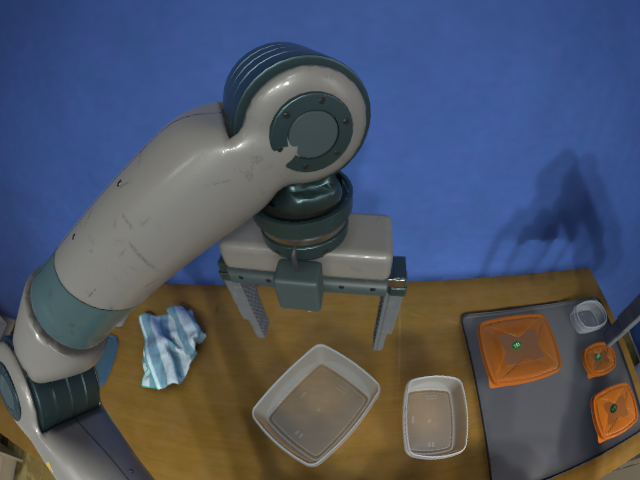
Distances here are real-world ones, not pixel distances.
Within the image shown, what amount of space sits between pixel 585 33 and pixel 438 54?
0.272 m

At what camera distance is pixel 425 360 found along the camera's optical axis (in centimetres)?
56.0

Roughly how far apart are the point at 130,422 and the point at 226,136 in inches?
25.86

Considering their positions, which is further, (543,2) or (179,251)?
(543,2)

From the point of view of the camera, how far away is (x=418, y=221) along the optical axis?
0.567 m

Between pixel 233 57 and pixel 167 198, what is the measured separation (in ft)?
1.058

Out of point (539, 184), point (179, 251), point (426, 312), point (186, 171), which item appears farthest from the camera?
point (426, 312)

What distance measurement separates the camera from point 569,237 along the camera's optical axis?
1.919 ft

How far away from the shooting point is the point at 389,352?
581 mm

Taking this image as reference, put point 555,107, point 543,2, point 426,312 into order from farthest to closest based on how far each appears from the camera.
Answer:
1. point 426,312
2. point 555,107
3. point 543,2

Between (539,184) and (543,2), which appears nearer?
(543,2)

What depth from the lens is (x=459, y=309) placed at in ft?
2.084

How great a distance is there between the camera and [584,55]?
292 millimetres

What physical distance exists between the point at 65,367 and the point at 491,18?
0.601 meters

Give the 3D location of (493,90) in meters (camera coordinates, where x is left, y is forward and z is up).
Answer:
(-0.261, 0.370, 0.225)

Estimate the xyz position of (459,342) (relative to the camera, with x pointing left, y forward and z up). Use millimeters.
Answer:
(-297, 579, -218)

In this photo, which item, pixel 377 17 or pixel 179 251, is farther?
pixel 377 17

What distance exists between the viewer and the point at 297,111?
12.2 cm

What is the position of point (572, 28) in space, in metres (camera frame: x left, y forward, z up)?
(-0.383, 0.268, 0.321)

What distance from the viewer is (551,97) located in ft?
1.178

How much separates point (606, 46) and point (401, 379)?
28.43 inches

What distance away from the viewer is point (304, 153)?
5.42 inches

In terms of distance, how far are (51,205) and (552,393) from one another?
1222 millimetres
